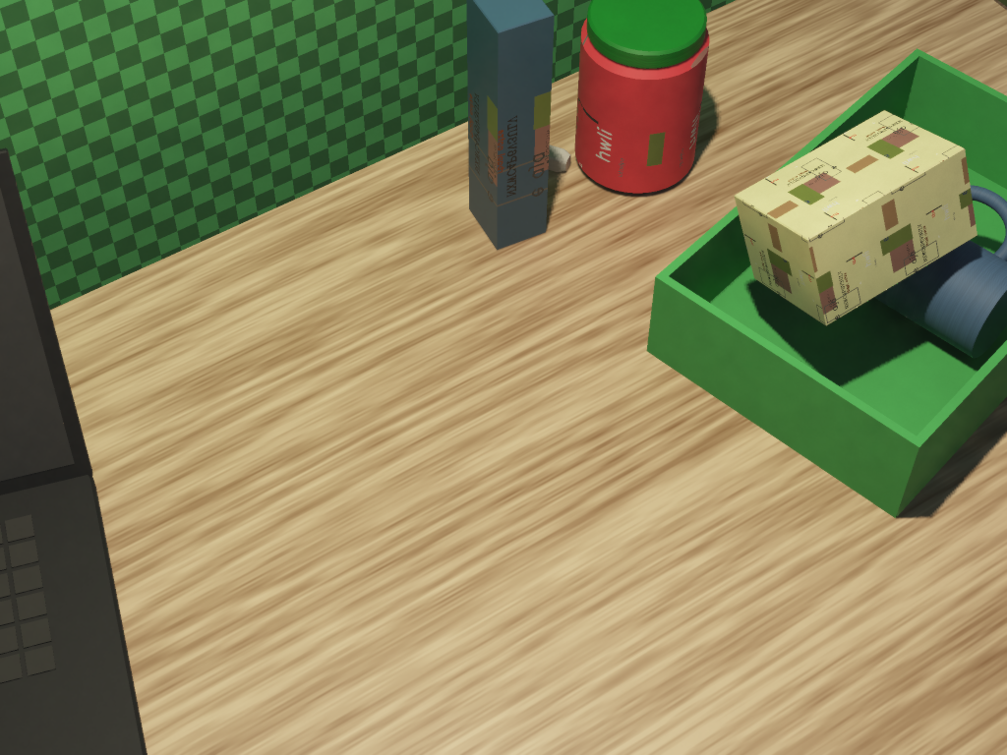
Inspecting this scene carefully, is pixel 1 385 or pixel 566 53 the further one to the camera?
pixel 566 53

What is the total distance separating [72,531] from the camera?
102.7cm

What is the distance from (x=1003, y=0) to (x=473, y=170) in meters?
1.522

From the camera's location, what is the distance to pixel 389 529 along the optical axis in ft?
3.424

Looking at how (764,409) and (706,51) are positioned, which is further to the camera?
(706,51)

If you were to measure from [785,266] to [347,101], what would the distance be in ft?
1.441

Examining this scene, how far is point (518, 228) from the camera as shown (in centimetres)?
118.4

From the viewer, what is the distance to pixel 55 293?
129.6 centimetres

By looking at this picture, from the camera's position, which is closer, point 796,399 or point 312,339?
point 796,399

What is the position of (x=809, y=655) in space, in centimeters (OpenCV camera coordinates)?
(18.0, 16.3, 99.1)

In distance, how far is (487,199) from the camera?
3.836 feet

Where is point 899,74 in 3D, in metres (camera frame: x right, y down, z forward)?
(0.282, -0.216, 1.198)

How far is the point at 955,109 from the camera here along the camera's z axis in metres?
1.216

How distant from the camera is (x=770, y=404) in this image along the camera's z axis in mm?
1071

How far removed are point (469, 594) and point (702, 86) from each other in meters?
0.404

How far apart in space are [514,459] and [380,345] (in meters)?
0.131

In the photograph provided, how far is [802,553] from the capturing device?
1034 millimetres
